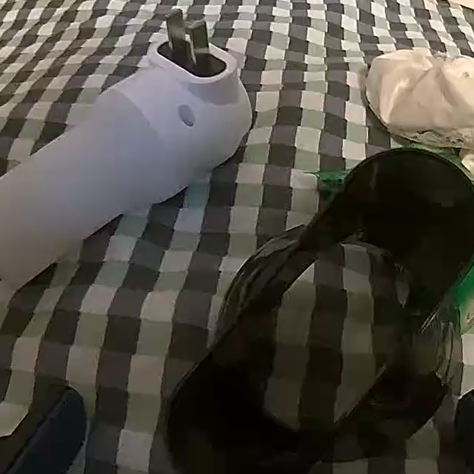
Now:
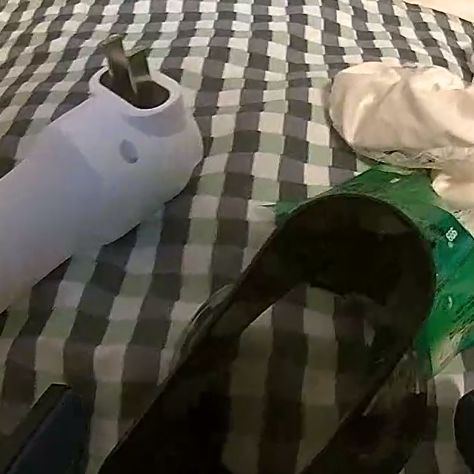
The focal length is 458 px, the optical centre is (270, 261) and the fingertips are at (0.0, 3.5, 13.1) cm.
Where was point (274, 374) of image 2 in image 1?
[317, 324]
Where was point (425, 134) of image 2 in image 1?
[456, 115]
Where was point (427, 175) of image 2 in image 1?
[456, 153]
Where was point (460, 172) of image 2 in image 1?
out of view
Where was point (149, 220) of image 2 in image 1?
[197, 184]
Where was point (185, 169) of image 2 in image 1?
[235, 137]
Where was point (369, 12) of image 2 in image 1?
[402, 4]
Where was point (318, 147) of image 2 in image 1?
[355, 125]
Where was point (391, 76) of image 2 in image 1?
[424, 63]
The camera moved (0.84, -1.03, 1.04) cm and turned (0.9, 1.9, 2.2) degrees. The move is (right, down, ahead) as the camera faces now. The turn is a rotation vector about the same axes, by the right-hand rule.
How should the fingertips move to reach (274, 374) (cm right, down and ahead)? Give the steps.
In image 1: (317, 324)
Lens distortion: small
Without the rotation = (317, 324) rotated by (-0.9, -1.9, -2.2) degrees = (304, 330)
Parallax in y = 330 − 374 = -44 px
Pixels from centre = 330 − 261 = 69 px
Depth = (focal length × move down − pixels from centre × move ahead) ÷ parallax = (458 × (-1.03) − 69 × 1.04) ÷ (-44) = (-471.74 − 71.76) ÷ (-44) = -543.5 ÷ (-44) = 12.4 cm
Right of the camera = (x − centre x) × depth ÷ focal length = (274 − 270) × 12.4 ÷ 458 = 0.1 cm
Down from the camera = (y − centre y) × depth ÷ focal length = (374 − 261) × 12.4 ÷ 458 = 3.1 cm
From the fingertips = (right, down, depth) − fingertips = (0.1, 3.1, 12.4) − (0.0, 3.5, 13.1) = (0.1, -0.4, -0.7) cm
Between the fingers? yes
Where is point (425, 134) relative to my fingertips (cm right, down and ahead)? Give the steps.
In image 1: (456, 115)
Lens distortion: too large to triangulate
Estimated depth ≈ 14.0 cm
Right of the camera ≈ 5.1 cm
Down from the camera ≈ -4.2 cm
From the fingertips = (right, down, depth) − fingertips = (5.1, -4.2, 14.0) − (0.0, 3.5, 13.1) = (5.1, -7.7, 0.9) cm
Between the fingers? no
